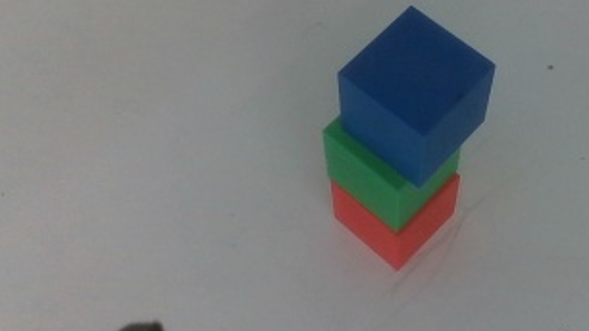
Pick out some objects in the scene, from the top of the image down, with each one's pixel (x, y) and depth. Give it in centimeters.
blue cube: [416, 93]; 37.9 cm
green cube: [358, 172]; 42.4 cm
red cube: [395, 247]; 46.9 cm

